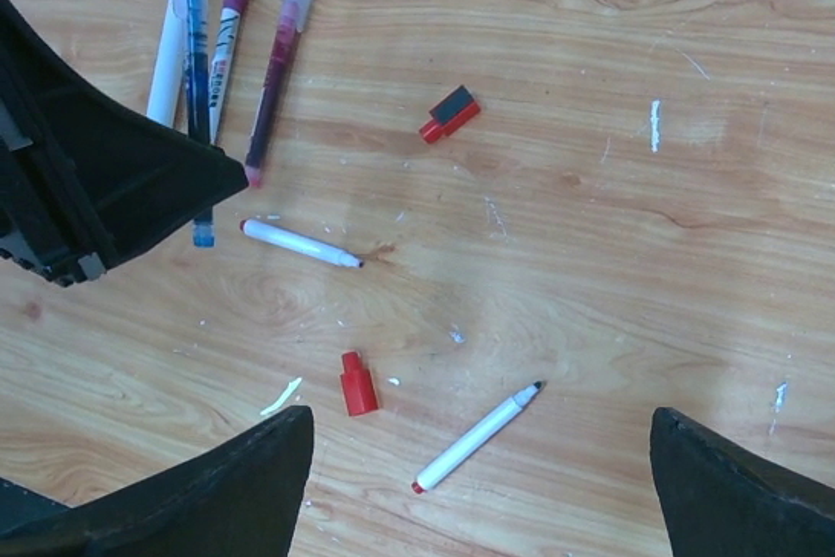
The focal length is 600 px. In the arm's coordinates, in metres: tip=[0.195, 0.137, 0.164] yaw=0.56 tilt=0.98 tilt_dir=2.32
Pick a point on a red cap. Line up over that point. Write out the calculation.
Red cap: at (355, 380)
Spot straight below the gripper: (556, 407)
Gap right in the image ≈ -0.106 m
Gap up in the image ≈ 0.013 m
Image right, in the arm's axes = (cos(yaw), sin(yaw)) = (cos(0.56), sin(0.56)) = (0.847, 0.531)
Image up, in the arm's axes = (-sin(yaw), cos(yaw)) = (-0.531, 0.847)
Move = gap right × image right + gap up × image up = -0.106 × (0.847, 0.531) + 0.013 × (-0.531, 0.847) = (-0.097, -0.045) m
Target = tip + move = (0.195, 0.137) + (-0.097, -0.045) = (0.098, 0.092) m
Distance to move = √((-0.097)² + (-0.045)²) = 0.107 m
Already lined up (within 0.02 m)? 0.107 ≥ 0.02, so no
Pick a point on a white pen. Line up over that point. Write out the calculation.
White pen: at (511, 407)
Spot straight below the gripper: (556, 407)
Gap right in the image ≈ -0.022 m
Gap up in the image ≈ -0.001 m
Image right, in the arm's axes = (cos(yaw), sin(yaw)) = (cos(0.56), sin(0.56)) = (0.847, 0.531)
Image up, in the arm's axes = (-sin(yaw), cos(yaw)) = (-0.531, 0.847)
Move = gap right × image right + gap up × image up = -0.022 × (0.847, 0.531) + (-0.001) × (-0.531, 0.847) = (-0.018, -0.013) m
Target = tip + move = (0.195, 0.137) + (-0.018, -0.013) = (0.177, 0.124) m
Distance to move = √((-0.018)² + (-0.013)²) = 0.022 m
Already lined up (within 0.02 m)? 0.022 ≥ 0.02, so no
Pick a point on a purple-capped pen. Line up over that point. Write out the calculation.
Purple-capped pen: at (230, 39)
Spot straight below the gripper: (556, 407)
Gap right in the image ≈ -0.198 m
Gap up in the image ≈ 0.223 m
Image right, in the arm's axes = (cos(yaw), sin(yaw)) = (cos(0.56), sin(0.56)) = (0.847, 0.531)
Image up, in the arm's axes = (-sin(yaw), cos(yaw)) = (-0.531, 0.847)
Move = gap right × image right + gap up × image up = -0.198 × (0.847, 0.531) + 0.223 × (-0.531, 0.847) = (-0.286, 0.084) m
Target = tip + move = (0.195, 0.137) + (-0.286, 0.084) = (-0.091, 0.221) m
Distance to move = √((-0.286)² + 0.084²) = 0.298 m
Already lined up (within 0.02 m)? 0.298 ≥ 0.02, so no
